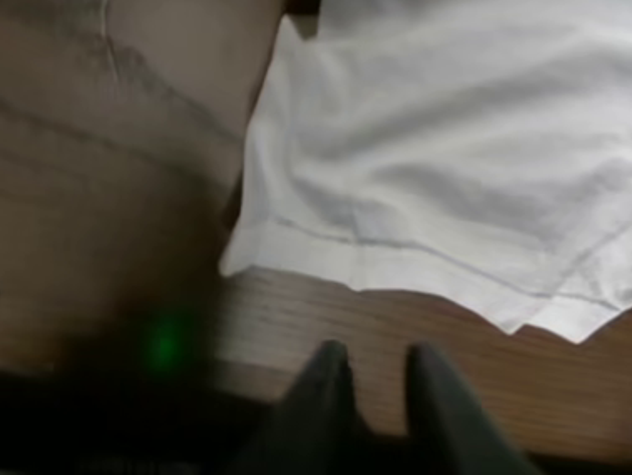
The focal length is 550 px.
The white cloth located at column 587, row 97, left of the hand or right of it?
Right.
up or down, end-effector frame, gripper line to the white cloth, how far
0.7 inches up.
i need the depth for the white cloth
6.9 inches.
